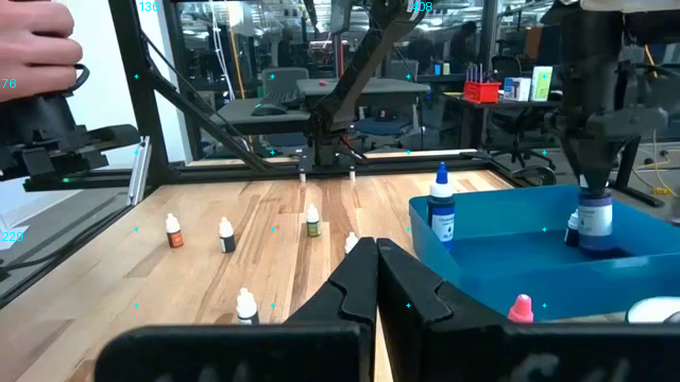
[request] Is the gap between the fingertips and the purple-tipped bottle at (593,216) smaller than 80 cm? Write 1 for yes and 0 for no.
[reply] 1
